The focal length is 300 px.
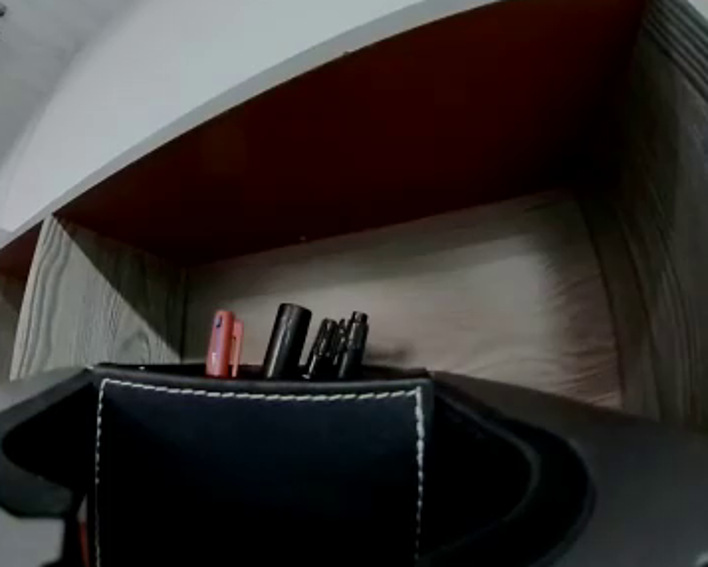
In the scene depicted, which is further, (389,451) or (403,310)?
(403,310)

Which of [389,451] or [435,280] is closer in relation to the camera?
[389,451]

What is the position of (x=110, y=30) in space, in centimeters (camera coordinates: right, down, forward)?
(-99.9, -111.5, 72.8)

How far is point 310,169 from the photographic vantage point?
5.07 inches

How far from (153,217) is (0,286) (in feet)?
1.18

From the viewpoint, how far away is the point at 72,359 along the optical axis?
130 mm

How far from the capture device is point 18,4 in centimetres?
50.8

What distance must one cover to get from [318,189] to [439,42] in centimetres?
8.8

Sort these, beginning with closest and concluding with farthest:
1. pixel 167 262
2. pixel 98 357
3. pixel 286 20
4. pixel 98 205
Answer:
1. pixel 98 205
2. pixel 98 357
3. pixel 167 262
4. pixel 286 20

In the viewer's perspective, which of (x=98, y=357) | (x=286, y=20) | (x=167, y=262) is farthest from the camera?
(x=286, y=20)

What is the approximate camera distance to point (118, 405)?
80 millimetres

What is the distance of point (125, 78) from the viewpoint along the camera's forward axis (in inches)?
17.12

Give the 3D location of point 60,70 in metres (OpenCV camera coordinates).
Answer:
(-1.862, -1.402, 1.029)

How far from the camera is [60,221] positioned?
12.4cm

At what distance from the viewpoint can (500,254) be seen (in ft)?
0.59

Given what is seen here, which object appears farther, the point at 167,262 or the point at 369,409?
the point at 167,262

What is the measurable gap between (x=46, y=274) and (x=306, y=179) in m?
0.16

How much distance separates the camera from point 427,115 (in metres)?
0.11

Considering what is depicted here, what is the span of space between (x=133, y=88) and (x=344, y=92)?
1.977 ft

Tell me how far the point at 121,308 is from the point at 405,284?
0.19 m

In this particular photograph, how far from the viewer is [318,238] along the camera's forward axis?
21.3cm

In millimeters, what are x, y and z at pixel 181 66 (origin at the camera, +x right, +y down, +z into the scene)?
(-257, -349, 346)

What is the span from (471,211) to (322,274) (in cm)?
10.4
